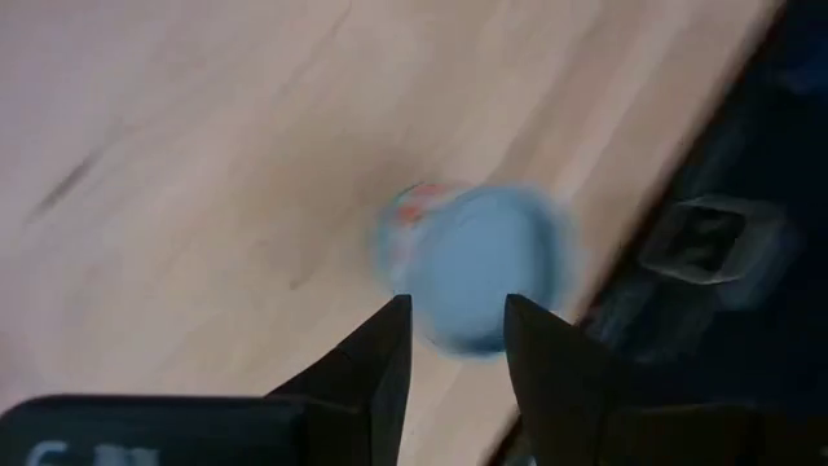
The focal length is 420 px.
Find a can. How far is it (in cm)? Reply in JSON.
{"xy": [472, 240], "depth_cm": 15.2}
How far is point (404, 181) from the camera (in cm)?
19.3
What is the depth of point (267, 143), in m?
0.17
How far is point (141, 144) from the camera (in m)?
0.15
